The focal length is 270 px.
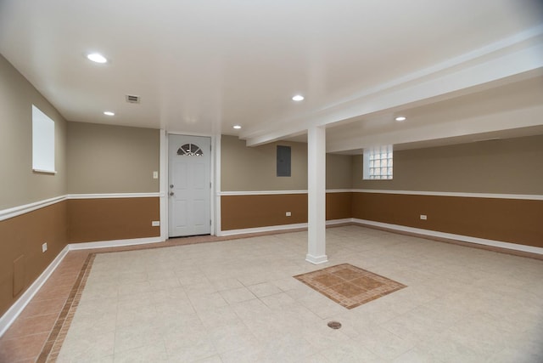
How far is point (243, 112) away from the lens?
4.08m

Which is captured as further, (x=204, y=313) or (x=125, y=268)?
(x=125, y=268)

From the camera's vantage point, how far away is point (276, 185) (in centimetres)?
657

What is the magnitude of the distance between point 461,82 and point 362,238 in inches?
156

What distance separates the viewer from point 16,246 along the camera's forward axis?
254cm

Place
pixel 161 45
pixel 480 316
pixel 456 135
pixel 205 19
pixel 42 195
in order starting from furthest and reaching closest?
pixel 456 135 → pixel 42 195 → pixel 480 316 → pixel 161 45 → pixel 205 19

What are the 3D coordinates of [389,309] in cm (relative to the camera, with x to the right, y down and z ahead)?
(114, 124, 258)

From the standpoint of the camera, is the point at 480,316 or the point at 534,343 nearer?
the point at 534,343

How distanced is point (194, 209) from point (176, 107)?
2624 mm

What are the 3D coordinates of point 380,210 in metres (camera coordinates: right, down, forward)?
(2.91, 0.77, 7.13)

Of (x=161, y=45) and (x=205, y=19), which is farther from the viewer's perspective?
(x=161, y=45)

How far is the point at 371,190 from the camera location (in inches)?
293

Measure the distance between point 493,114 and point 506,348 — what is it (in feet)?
10.4

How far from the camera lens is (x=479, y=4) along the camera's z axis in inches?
62.1

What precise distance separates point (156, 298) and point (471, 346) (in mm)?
2840

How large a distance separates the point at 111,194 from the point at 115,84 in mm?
2720

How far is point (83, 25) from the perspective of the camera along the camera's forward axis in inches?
70.7

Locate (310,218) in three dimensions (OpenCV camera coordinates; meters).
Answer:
(0.60, 0.56, 4.09)

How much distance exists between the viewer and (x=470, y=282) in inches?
128

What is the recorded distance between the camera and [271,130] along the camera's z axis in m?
5.10

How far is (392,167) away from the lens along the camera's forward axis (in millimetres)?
6953

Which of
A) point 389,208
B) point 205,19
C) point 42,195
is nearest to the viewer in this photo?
point 205,19

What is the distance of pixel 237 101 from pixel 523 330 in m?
3.66
